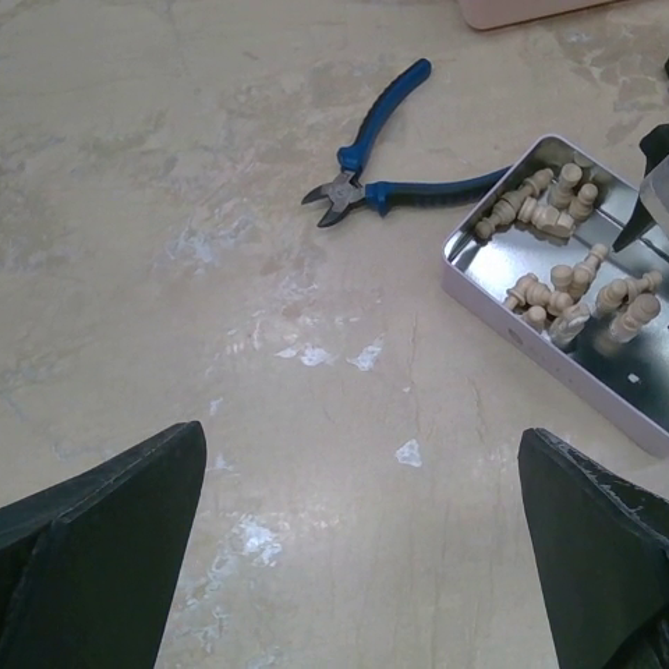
Direction check: does moving the blue tool handle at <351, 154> to the metal tin at <664, 382> mean going left or right in the image?
Right
If the metal tin at <664, 382> were slid to the blue tool handle, which way would it move in the image, down or up?
Up
